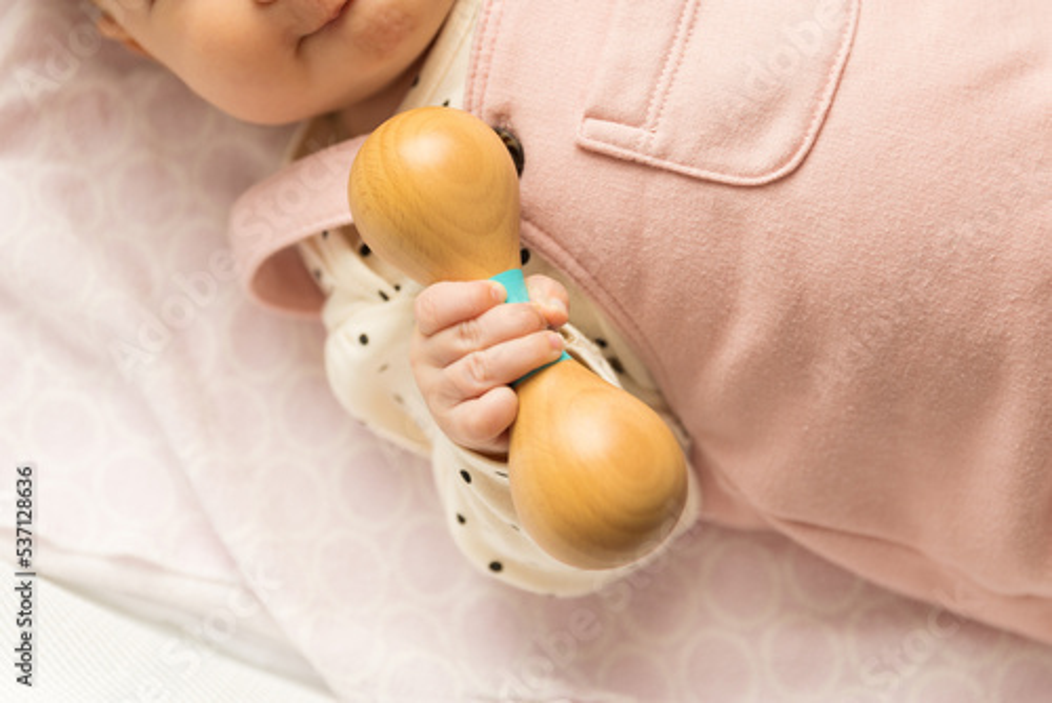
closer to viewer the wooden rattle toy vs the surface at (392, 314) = wooden rattle toy
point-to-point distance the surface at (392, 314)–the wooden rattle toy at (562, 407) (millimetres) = 123
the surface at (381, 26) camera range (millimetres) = 490
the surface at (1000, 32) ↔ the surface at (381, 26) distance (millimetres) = 188
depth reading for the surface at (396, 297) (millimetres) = 526
